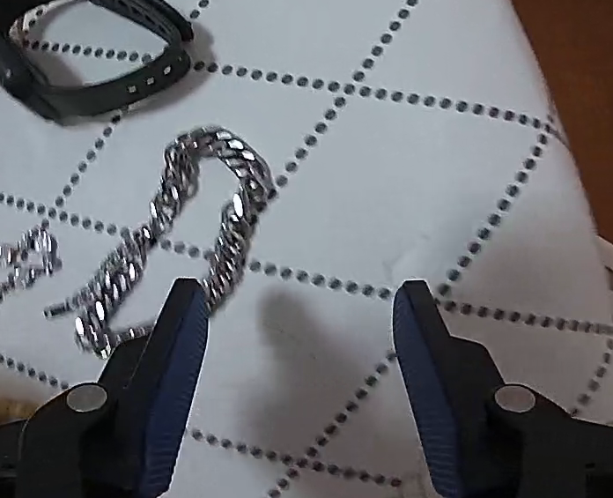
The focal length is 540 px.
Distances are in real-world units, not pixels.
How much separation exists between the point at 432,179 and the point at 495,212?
0.069 ft

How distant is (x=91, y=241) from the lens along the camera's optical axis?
166 millimetres

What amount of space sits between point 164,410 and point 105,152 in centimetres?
10.6

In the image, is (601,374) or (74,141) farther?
(74,141)

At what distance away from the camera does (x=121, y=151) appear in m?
0.164

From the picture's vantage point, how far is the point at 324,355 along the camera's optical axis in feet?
0.513

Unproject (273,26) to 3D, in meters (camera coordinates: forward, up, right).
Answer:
(0.158, 0.068, -0.010)

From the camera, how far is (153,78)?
0.154m

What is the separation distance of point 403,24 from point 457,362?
0.351ft

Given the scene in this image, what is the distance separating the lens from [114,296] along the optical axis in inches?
6.48

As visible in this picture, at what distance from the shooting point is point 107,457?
0.073m

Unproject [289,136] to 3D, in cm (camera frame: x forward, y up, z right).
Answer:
(15.7, 3.3, -0.5)

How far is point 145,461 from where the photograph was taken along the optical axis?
0.074 metres

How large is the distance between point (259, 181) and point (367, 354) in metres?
0.060

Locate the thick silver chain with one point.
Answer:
(236,237)

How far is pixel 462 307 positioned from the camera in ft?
0.495

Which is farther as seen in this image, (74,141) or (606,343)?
(74,141)

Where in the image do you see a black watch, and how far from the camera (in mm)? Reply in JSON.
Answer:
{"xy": [79, 51], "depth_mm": 167}
